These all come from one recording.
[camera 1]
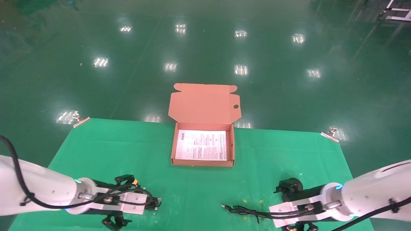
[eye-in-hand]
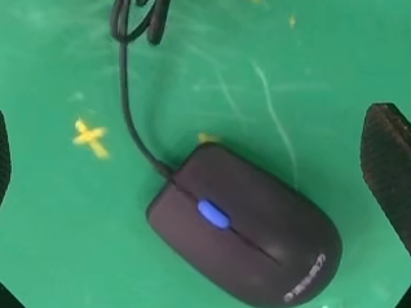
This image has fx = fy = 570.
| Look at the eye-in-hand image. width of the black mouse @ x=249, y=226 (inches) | 2.4 |
